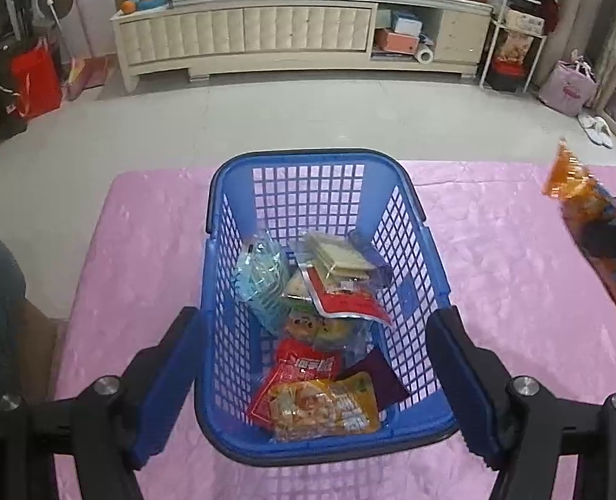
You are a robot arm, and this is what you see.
Find a tiled floor. Give the pixel, then the depth in mm. (249, 118), 1284 mm
What distance separates the blue plastic basket at (315, 178) from the camera? 348 mm
Let me know the depth of the white sideboard at (297, 31). 1319 mm
How far does the camera sit from pixel (415, 91)? 1455 mm
Find a pink tablecloth. Give the pixel, then the depth in mm. (518, 279), 395 mm
